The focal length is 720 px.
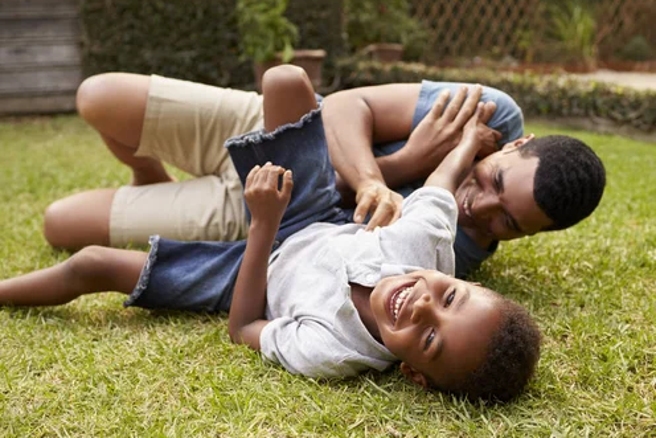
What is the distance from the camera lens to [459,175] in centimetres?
250

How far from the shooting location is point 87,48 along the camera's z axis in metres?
7.67

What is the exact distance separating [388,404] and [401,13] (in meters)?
8.52

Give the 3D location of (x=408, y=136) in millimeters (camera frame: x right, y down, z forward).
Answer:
(317, -325, 2846)

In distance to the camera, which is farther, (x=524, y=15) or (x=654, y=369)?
(x=524, y=15)

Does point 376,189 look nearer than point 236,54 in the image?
Yes

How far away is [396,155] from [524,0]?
9183 mm

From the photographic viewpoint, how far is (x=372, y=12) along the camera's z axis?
9.44m

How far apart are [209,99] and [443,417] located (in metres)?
1.73

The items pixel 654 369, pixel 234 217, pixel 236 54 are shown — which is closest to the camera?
pixel 654 369

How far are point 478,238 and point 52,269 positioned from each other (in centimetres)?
148

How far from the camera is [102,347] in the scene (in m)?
2.15

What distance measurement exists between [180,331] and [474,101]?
1375 mm

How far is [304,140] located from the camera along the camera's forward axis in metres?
2.39

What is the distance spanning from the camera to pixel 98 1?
7604 mm

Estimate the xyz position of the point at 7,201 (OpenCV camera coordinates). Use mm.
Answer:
(-1856, -99, 4162)

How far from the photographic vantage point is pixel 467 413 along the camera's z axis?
1.75 metres

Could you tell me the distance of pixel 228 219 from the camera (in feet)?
9.66

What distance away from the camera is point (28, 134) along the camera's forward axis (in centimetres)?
694

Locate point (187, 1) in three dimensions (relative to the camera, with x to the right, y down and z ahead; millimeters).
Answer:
(-1530, -2356, 7850)

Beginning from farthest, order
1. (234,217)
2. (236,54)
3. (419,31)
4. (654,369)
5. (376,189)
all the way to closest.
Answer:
(419,31) > (236,54) > (234,217) > (376,189) > (654,369)

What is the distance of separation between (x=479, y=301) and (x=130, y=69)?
682cm

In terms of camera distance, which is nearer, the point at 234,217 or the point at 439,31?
the point at 234,217
